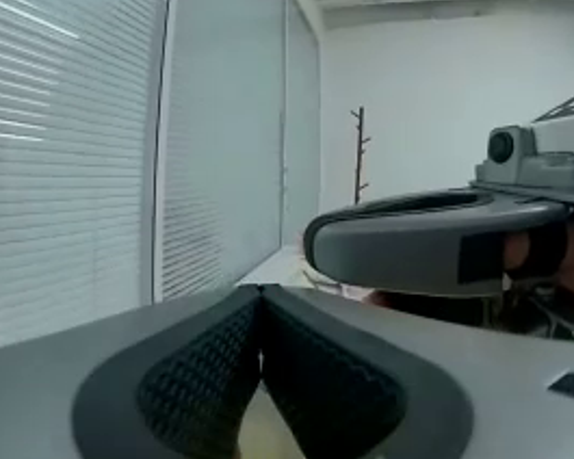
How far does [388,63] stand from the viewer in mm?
2603

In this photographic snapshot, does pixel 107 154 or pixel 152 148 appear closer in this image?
pixel 107 154

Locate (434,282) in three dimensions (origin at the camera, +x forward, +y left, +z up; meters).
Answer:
(0.123, -0.055, -0.022)

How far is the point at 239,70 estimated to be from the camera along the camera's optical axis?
1.16 metres

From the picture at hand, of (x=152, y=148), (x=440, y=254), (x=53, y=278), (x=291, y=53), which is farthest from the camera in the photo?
(x=291, y=53)

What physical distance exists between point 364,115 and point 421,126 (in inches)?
19.54

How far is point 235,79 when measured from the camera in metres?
1.14

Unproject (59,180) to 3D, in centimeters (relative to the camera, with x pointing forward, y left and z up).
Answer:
(53.3, 42.6, 6.9)

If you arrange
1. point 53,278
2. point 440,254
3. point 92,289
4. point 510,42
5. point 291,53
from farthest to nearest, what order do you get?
1. point 510,42
2. point 291,53
3. point 92,289
4. point 53,278
5. point 440,254

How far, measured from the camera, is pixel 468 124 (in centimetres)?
254.6

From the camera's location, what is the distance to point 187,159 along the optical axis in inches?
36.04

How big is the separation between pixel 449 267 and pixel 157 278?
80.8cm

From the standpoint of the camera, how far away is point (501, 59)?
2393 mm

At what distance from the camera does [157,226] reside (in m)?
0.79

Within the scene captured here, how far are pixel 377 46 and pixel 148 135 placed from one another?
8.577ft

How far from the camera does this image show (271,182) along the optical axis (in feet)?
5.42

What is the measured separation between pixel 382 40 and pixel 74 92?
284.2 centimetres

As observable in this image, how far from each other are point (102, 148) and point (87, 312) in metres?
0.36

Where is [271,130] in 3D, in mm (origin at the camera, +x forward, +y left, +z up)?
(1589, 73, 489)

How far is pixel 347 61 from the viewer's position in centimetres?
266.8

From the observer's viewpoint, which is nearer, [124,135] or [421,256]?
[421,256]

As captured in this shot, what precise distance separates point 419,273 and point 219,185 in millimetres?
1059

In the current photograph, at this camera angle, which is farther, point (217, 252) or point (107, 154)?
point (217, 252)
